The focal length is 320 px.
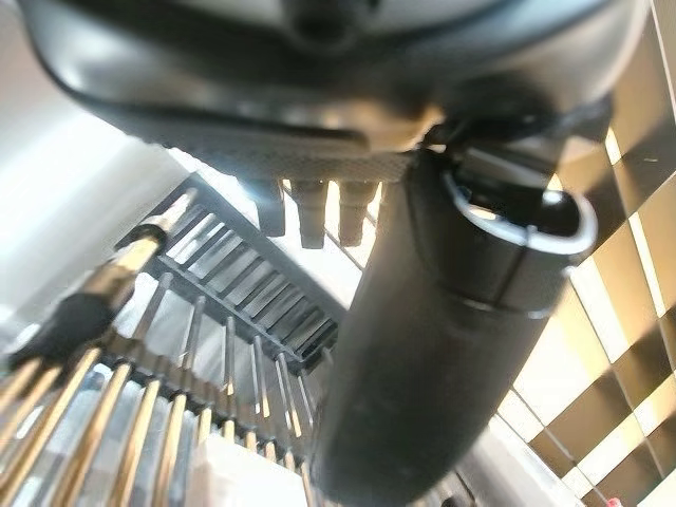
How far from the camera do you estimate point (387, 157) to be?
6.3cm

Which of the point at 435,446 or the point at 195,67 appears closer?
the point at 195,67

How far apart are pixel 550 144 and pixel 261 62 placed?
0.148 feet

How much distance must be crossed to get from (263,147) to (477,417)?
6.9 centimetres

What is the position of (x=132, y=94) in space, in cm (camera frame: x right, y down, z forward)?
(-3.4, -2.7, 5.0)

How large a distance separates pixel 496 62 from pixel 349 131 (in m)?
0.02

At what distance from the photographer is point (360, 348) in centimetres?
6.9

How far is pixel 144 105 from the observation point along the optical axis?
5.2 cm

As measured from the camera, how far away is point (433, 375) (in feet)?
0.20

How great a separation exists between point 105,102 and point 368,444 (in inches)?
3.36

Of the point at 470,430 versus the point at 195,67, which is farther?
the point at 470,430

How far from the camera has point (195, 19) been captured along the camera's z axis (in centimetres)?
4.1

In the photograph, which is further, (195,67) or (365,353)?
(365,353)

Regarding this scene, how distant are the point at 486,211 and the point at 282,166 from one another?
43 mm

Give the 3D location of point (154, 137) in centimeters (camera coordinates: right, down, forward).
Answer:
(-3.7, -2.5, 6.1)

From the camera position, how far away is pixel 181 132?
0.191ft

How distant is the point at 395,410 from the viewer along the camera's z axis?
0.07m

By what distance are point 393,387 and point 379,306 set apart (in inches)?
0.68

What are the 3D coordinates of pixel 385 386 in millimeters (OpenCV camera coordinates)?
(7, 24, 67)

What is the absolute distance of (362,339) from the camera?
68 millimetres

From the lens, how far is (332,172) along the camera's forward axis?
7.1 centimetres
